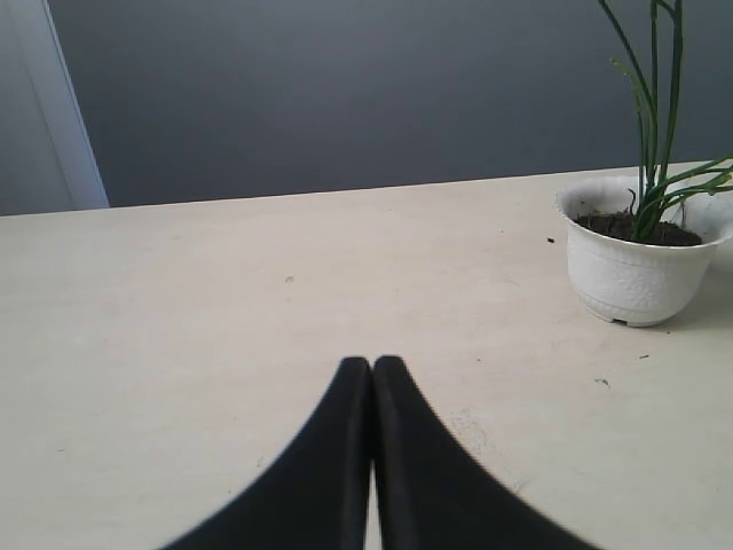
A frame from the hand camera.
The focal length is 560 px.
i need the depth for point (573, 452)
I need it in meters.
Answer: around 0.348 m
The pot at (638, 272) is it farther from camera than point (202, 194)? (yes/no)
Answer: no
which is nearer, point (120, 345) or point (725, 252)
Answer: point (120, 345)
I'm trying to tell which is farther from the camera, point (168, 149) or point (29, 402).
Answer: point (168, 149)
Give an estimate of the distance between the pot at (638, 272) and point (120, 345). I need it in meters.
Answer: around 0.408 m
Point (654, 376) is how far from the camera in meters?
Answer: around 0.403 m
